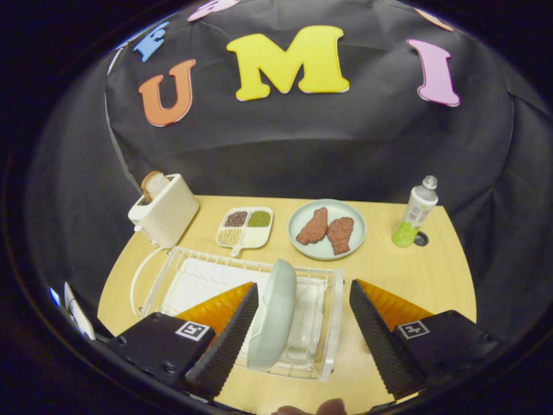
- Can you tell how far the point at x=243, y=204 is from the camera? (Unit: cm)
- 65.3 cm.
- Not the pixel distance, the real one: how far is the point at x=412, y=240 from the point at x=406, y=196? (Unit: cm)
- It comes to 33.8 cm.
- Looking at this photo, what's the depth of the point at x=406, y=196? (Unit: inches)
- The point at x=406, y=196 sits about 23.7 in away.
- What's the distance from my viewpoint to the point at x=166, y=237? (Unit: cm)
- The camera is 49.3 cm from the point at x=166, y=237.
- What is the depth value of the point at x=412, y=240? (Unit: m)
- The point at x=412, y=240 sits about 0.357 m away.
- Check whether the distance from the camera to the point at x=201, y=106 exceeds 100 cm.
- no
